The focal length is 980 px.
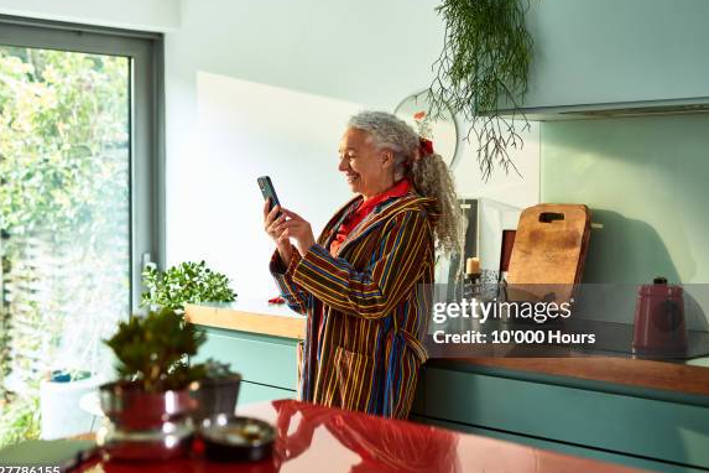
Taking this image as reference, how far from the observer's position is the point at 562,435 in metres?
2.78

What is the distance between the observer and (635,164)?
3319 mm

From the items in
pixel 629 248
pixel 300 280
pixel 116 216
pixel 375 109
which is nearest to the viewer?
pixel 300 280

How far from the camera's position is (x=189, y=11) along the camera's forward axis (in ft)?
16.0

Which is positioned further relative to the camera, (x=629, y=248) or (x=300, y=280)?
(x=629, y=248)

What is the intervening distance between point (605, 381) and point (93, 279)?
298cm

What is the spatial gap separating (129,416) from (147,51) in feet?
13.1

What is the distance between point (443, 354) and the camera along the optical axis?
3.04 m

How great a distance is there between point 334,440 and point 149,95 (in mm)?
3839

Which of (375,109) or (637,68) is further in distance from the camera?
(375,109)

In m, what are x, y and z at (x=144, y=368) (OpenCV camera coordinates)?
(-0.28, 0.18, 1.31)

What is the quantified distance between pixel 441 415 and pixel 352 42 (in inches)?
69.3

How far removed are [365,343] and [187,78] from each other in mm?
2454

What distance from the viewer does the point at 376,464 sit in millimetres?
1368

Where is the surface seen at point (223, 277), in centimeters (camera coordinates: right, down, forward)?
(-57, 18, 423)

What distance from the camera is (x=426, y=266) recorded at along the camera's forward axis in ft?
9.53

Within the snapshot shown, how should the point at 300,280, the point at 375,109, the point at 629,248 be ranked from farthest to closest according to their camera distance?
the point at 375,109
the point at 629,248
the point at 300,280

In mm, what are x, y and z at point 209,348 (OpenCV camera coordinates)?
(-571, 442, 3849)

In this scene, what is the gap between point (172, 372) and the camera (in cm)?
136

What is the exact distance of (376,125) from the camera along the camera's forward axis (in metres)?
2.98

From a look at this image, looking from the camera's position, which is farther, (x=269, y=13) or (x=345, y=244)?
(x=269, y=13)

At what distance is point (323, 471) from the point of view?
52.8 inches

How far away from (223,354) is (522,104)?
149 cm
